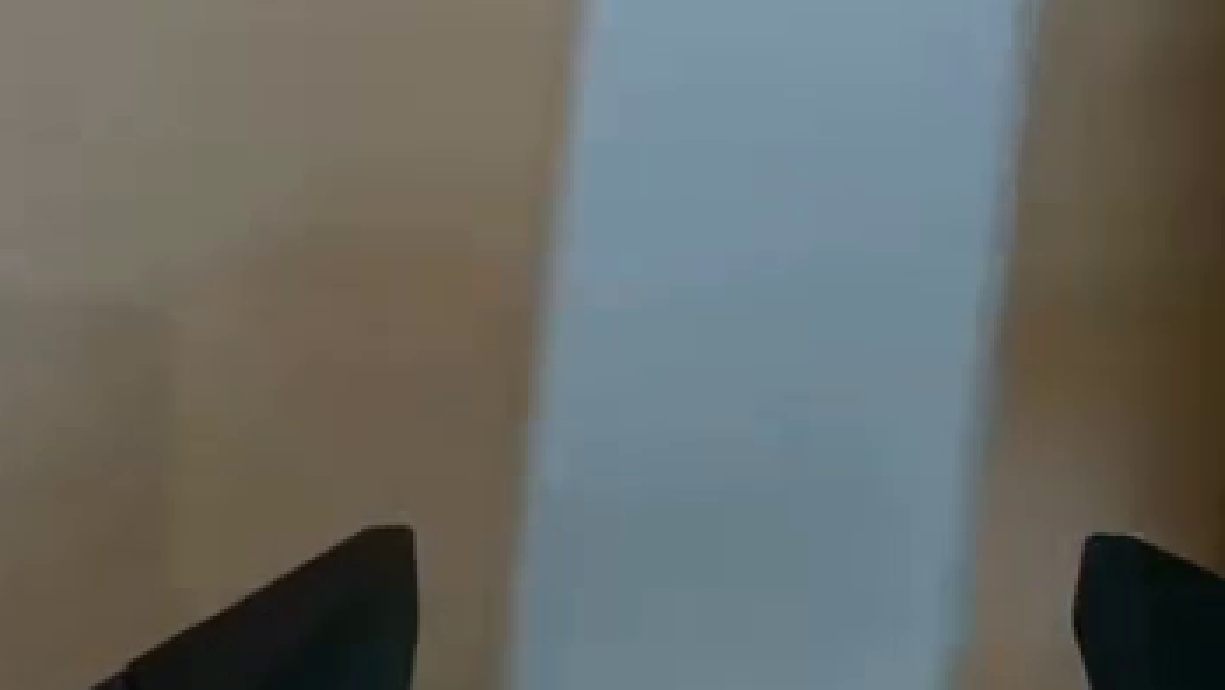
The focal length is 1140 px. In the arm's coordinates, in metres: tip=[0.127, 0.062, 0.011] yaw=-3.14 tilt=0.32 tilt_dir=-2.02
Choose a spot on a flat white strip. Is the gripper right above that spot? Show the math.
Flat white strip: pixel (799, 274)
Where the gripper would land: (722, 539)
Offset right in the image ≈ 0.009 m
Offset up in the image ≈ 0.030 m
Image right, in the arm's axes = (cos(yaw), sin(yaw)) = (cos(-3.14), sin(-3.14)) = (-1.000, -0.002)
Image up, in the arm's axes = (-sin(yaw), cos(yaw)) = (0.002, -1.000)
Move = offset right × image right + offset up × image up = 0.009 × (-1.000, -0.002) + 0.030 × (0.002, -1.000) = (-0.009, -0.030) m
New position = tip + move = (0.127, 0.062) + (-0.009, -0.030) = (0.118, 0.032) m
Distance to move = √((-0.009)² + (-0.030)²) = 0.031 m
Lined up (within 0.02 m)? 0.031 ≥ 0.02, so no
